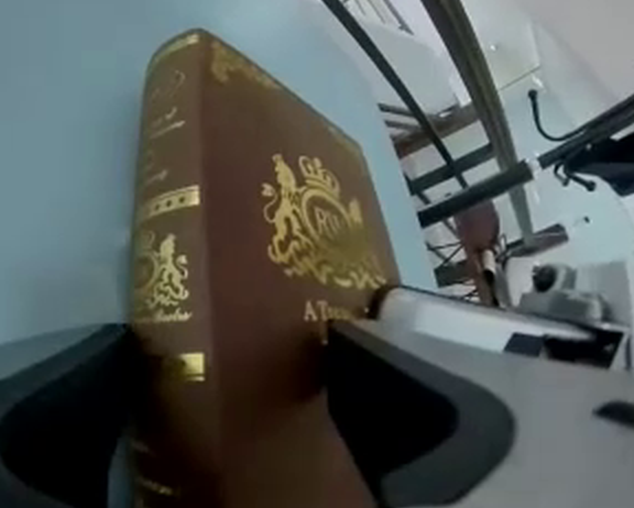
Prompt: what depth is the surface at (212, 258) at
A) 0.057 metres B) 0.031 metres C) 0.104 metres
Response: C)

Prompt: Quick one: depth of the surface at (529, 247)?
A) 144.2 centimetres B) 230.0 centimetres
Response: B)

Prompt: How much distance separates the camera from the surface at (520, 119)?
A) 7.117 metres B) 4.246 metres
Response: B)

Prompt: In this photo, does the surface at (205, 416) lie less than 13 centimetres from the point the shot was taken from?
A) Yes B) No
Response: A)

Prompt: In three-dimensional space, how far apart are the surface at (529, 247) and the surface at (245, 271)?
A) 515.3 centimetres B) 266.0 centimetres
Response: B)

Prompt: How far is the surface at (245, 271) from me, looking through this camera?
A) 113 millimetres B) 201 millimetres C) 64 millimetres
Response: A)

